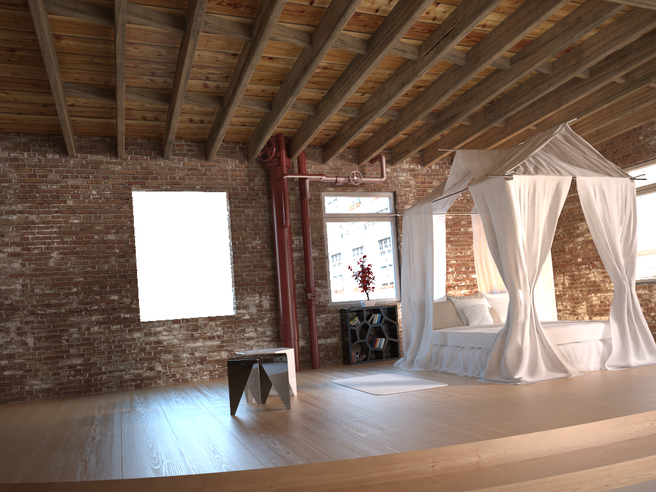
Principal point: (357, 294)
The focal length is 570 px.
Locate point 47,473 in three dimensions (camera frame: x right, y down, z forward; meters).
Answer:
(-1.90, 1.10, 3.49)

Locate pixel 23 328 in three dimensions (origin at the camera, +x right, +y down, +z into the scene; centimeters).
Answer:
(-416, 42, 707)

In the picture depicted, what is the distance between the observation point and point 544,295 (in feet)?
25.9

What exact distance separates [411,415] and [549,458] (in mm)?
1168

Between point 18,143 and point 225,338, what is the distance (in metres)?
3.61

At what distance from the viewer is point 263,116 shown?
7287 millimetres

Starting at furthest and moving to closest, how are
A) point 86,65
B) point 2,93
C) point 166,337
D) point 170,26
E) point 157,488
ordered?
1. point 166,337
2. point 2,93
3. point 86,65
4. point 170,26
5. point 157,488

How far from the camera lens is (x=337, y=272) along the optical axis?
882 centimetres

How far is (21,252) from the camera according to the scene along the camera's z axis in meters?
7.10

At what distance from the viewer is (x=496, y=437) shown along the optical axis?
3549mm

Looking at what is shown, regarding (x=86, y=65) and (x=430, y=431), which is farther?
(x=86, y=65)

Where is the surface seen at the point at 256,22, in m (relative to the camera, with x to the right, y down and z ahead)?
(-0.90, -2.42, 5.03)

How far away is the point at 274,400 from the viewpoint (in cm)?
569

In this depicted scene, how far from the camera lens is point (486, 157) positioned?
262 inches

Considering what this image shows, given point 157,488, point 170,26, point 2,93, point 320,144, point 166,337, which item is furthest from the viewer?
point 320,144

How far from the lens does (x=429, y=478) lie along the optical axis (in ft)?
11.0

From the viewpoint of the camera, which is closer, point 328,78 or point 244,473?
point 244,473

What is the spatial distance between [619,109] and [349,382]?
532cm

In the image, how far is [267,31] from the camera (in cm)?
483

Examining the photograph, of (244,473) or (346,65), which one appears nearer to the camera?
(244,473)

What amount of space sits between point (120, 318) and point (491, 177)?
16.6 feet

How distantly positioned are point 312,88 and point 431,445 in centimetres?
472

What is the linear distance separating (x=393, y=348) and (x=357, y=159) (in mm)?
3043
